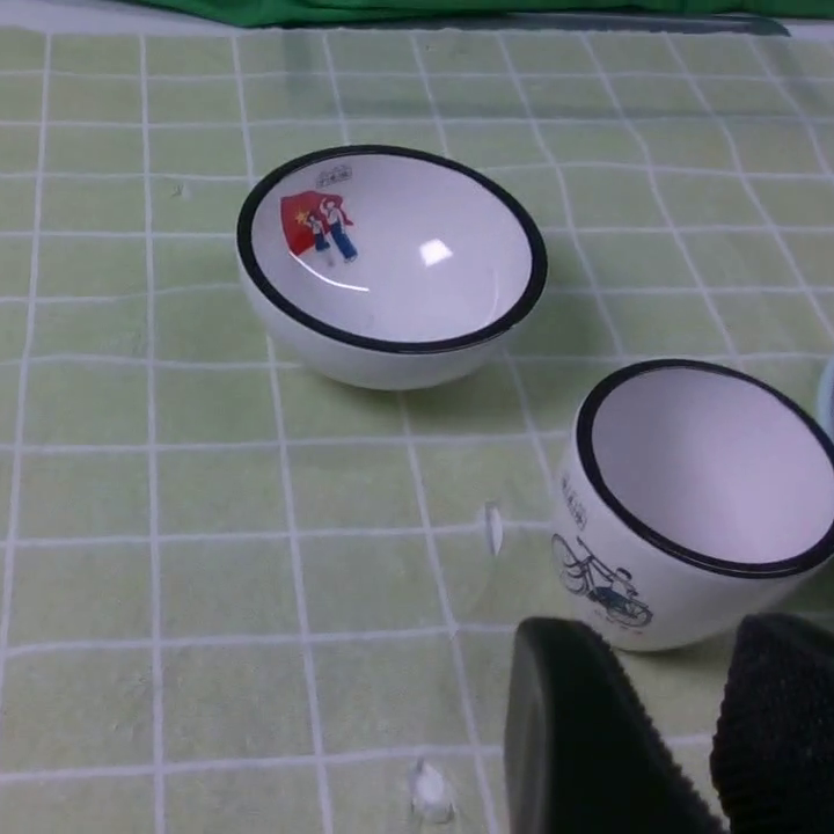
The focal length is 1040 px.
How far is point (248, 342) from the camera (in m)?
0.409
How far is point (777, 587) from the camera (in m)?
0.274
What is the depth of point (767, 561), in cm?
28.8
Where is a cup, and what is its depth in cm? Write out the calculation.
Pixel: (704, 484)
Endpoints: (555, 559), (819, 427)
Apparent size = sqrt((819 - 555)^2 + (559 - 427)^2) = 295 px
Physical size ≈ 8.3 cm
Depth = focal length * physical size / apparent size = 1040 * 8.3 / 295 = 29.3 cm
